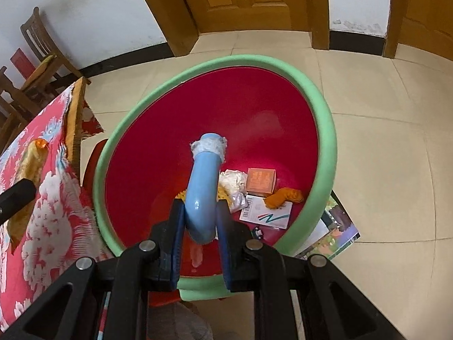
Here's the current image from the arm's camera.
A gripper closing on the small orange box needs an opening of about 5.0 centimetres.
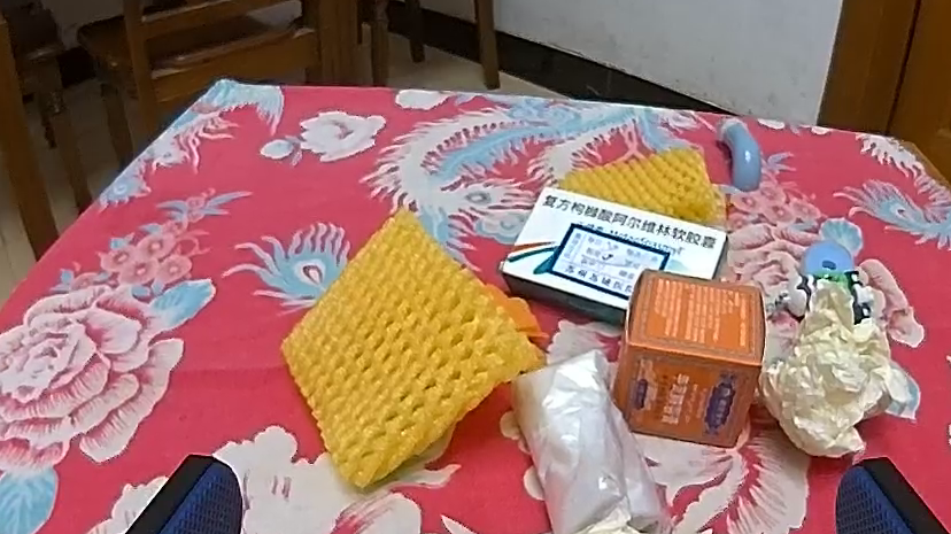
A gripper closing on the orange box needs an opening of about 4.8 centimetres.
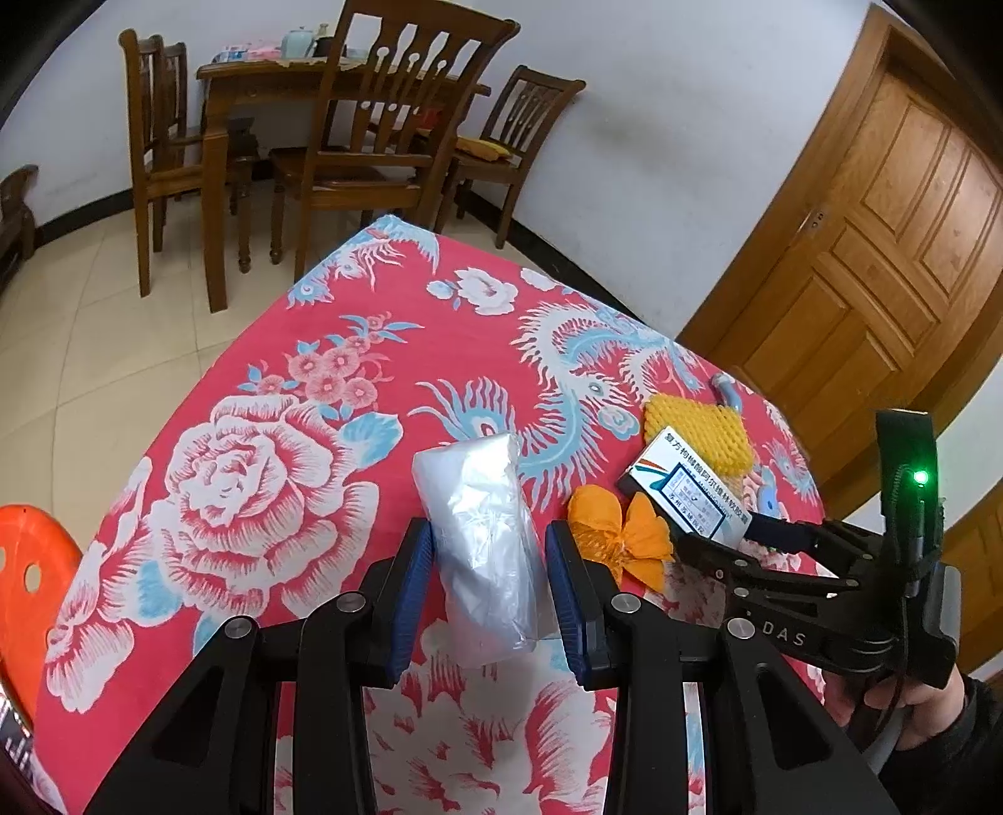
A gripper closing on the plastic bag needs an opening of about 3.2 centimetres.
